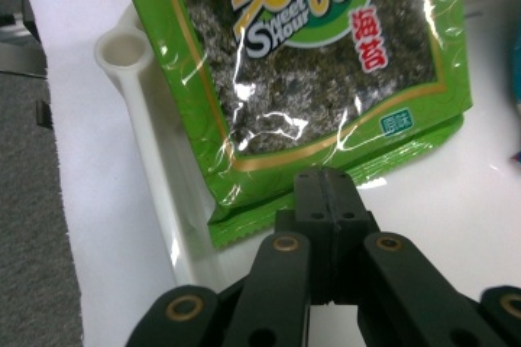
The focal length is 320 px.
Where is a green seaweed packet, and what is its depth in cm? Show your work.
Position in the image: (316, 83)
Edges: (182, 121), (464, 29)
Size in pixels = sqrt((464 - 182)^2 + (121 - 29)^2) = 297 px
Actual size: about 10.5 cm
Depth = focal length * actual size / size in pixels = 320 * 10.5 / 297 = 11.3 cm
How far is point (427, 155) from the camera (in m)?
0.137
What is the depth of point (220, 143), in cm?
10.2
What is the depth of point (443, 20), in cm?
11.1
